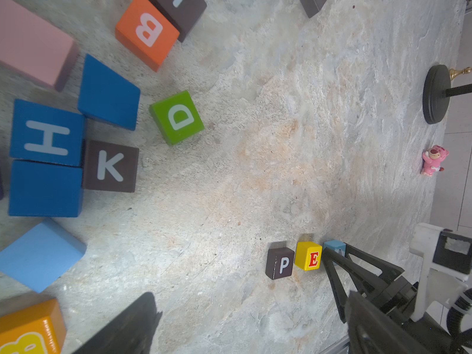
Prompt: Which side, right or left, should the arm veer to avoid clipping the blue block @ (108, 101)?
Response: Right

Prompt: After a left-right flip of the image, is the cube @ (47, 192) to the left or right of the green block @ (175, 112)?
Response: Right

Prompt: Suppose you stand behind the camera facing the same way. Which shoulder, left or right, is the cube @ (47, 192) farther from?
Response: Right

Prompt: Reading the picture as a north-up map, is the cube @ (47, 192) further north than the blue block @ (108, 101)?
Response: No

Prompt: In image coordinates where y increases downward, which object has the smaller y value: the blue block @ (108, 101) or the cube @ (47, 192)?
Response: The blue block

